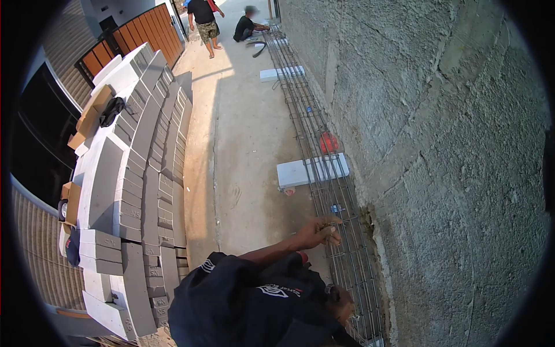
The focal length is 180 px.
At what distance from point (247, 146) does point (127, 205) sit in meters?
1.257

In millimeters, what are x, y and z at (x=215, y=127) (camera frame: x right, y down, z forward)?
(-810, -515, 1933)

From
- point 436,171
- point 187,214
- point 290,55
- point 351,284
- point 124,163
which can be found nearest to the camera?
point 436,171

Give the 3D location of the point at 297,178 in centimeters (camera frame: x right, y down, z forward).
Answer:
(11.3, 5.7, 149.1)

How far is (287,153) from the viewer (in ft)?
5.427

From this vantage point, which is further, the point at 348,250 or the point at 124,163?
the point at 348,250

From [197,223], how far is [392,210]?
156.2 cm

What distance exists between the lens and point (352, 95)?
3.656 ft

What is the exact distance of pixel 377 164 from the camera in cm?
102.3

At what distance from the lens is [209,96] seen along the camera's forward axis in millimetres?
2155

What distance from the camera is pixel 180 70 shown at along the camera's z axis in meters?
2.638

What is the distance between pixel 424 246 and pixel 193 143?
7.224ft

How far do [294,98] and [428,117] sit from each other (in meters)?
1.596

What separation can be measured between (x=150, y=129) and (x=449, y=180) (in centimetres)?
186.5

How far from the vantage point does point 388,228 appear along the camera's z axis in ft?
3.232

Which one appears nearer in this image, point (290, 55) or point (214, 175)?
point (214, 175)

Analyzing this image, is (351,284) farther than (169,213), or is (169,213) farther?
(169,213)

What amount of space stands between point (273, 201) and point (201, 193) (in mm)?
703

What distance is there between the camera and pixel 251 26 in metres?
2.428

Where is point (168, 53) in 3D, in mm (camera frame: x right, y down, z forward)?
(-2198, -2243, 2278)

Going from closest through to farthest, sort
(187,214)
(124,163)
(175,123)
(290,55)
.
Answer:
(124,163)
(187,214)
(175,123)
(290,55)

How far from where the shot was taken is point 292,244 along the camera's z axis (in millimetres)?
400

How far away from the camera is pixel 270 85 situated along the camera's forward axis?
6.836 feet
